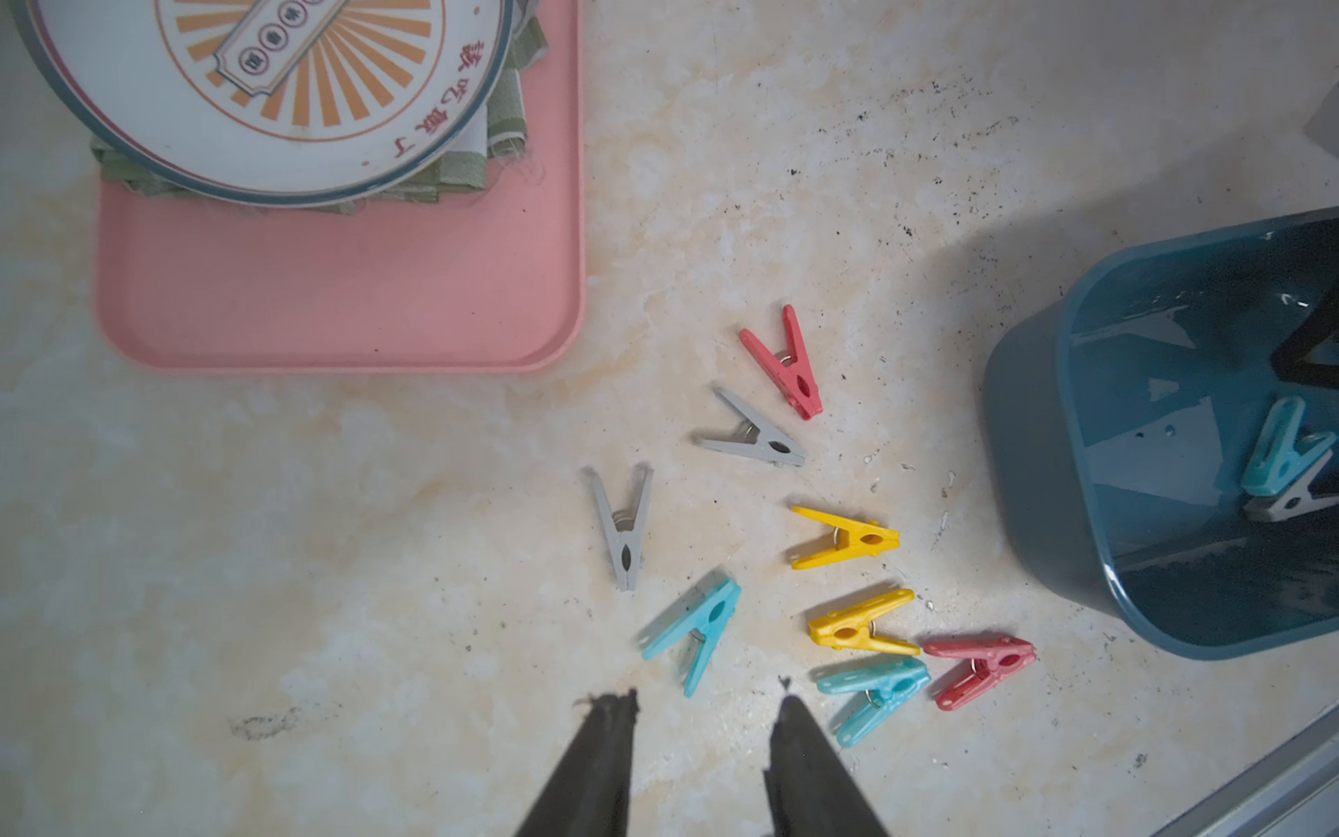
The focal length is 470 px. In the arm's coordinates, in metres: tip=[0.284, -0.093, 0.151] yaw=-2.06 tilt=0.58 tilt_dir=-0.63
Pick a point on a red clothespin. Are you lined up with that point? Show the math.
Red clothespin: at (792, 376)
Where the gripper would land: (660, 579)
Offset right in the picture: about 0.066 m
Offset up in the picture: about 0.094 m
Picture right, in the arm's axes = (cos(yaw), sin(yaw)) = (cos(-2.06), sin(-2.06)) = (-0.470, -0.883)
Picture up, in the arm's axes = (-sin(yaw), cos(yaw)) = (0.883, -0.470)
Move = offset right * picture right + offset up * picture up = 0.066 * (-0.470, -0.883) + 0.094 * (0.883, -0.470) = (0.052, -0.102) m
Goal = tip + move = (0.284, -0.093) + (0.052, -0.102) = (0.336, -0.195) m
Length of the move = sqrt(0.052^2 + (-0.102)^2) = 0.114 m
Lined up (within 0.02 m)? 0.114 >= 0.02, so no
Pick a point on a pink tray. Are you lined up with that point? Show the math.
Pink tray: at (448, 286)
Where the gripper would land: (660, 579)
Offset right in the picture: about -0.106 m
Offset up in the picture: about 0.137 m
Picture right, in the arm's axes = (cos(yaw), sin(yaw)) = (cos(-2.06), sin(-2.06)) = (-0.470, -0.883)
Picture up, in the arm's axes = (-sin(yaw), cos(yaw)) = (0.883, -0.470)
Move = offset right * picture right + offset up * picture up = -0.106 * (-0.470, -0.883) + 0.137 * (0.883, -0.470) = (0.171, 0.029) m
Goal = tip + move = (0.284, -0.093) + (0.171, 0.029) = (0.455, -0.064) m
Length of the move = sqrt(0.171^2 + 0.029^2) = 0.173 m
Lined up (within 0.02 m)? 0.173 >= 0.02, so no
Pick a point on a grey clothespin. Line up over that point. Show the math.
Grey clothespin: at (769, 446)
Where the gripper would land: (660, 579)
Offset right in the picture: about 0.053 m
Offset up in the picture: about 0.061 m
Picture right, in the arm's axes = (cos(yaw), sin(yaw)) = (cos(-2.06), sin(-2.06)) = (-0.470, -0.883)
Picture up, in the arm's axes = (-sin(yaw), cos(yaw)) = (0.883, -0.470)
Move = offset right * picture right + offset up * picture up = 0.053 * (-0.470, -0.883) + 0.061 * (0.883, -0.470) = (0.029, -0.075) m
Goal = tip + move = (0.284, -0.093) + (0.029, -0.075) = (0.313, -0.168) m
Length of the move = sqrt(0.029^2 + (-0.075)^2) = 0.080 m
Lined up to begin with (within 0.02 m)? 0.080 >= 0.02, so no
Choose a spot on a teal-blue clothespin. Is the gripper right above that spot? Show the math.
Teal-blue clothespin: at (708, 617)
Where the gripper would land: (660, 579)
Offset right in the picture: about 0.024 m
Offset up in the picture: about -0.017 m
Picture right, in the arm's axes = (cos(yaw), sin(yaw)) = (cos(-2.06), sin(-2.06)) = (-0.470, -0.883)
Picture up, in the arm's axes = (-sin(yaw), cos(yaw)) = (0.883, -0.470)
Move = offset right * picture right + offset up * picture up = 0.024 * (-0.470, -0.883) + (-0.017) * (0.883, -0.470) = (-0.026, -0.013) m
Goal = tip + move = (0.284, -0.093) + (-0.026, -0.013) = (0.258, -0.106) m
Length of the move = sqrt((-0.026)^2 + (-0.013)^2) = 0.029 m
Lined up (within 0.02 m)? 0.029 >= 0.02, so no
